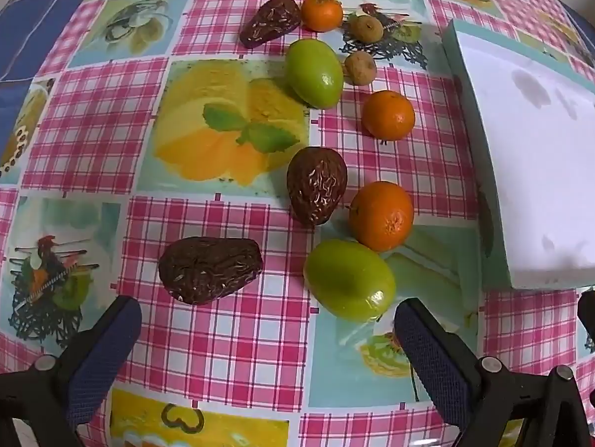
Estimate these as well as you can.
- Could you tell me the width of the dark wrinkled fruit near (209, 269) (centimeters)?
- ~3.5 cm
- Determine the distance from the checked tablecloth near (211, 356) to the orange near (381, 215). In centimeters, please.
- ~12.3 cm
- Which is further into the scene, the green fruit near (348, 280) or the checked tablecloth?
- The checked tablecloth
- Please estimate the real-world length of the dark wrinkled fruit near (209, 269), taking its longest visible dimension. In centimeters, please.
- ~5.6 cm
